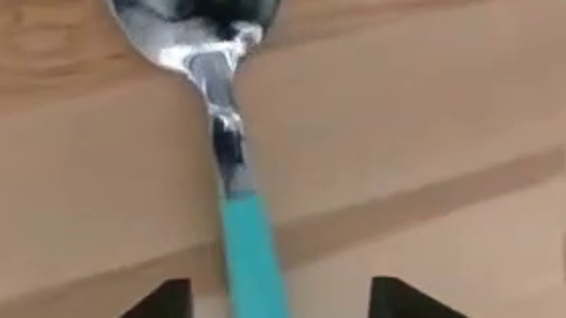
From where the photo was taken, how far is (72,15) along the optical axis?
144mm

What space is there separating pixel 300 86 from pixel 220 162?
27 millimetres

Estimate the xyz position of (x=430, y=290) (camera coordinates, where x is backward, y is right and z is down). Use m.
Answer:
(-0.197, 0.043, 0.039)

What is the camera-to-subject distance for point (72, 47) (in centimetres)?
14.6

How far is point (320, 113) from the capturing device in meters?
0.17

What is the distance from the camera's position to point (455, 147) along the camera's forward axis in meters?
0.18

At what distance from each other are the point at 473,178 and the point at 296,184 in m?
0.05

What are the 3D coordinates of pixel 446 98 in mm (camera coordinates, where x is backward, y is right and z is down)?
(-178, 42, -15)

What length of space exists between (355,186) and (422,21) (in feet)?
0.15

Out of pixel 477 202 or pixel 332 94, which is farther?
pixel 477 202

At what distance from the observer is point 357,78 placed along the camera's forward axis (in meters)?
0.17

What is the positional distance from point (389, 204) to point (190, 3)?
7.9 cm

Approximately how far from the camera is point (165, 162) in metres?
0.16

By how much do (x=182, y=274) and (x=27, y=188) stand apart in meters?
0.05

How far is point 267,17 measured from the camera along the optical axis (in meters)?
0.15

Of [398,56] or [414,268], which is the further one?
[414,268]

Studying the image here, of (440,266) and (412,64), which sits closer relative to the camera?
(412,64)

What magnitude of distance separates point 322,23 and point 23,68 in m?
0.07

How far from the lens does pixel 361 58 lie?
0.548 ft

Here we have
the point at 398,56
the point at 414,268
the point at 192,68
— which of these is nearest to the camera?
the point at 192,68

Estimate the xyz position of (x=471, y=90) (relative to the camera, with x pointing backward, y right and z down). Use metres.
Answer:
(-0.179, 0.049, -0.018)

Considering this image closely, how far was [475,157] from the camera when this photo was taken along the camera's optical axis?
186 millimetres

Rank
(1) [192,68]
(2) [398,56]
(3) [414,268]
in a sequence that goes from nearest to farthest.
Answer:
(1) [192,68]
(2) [398,56]
(3) [414,268]
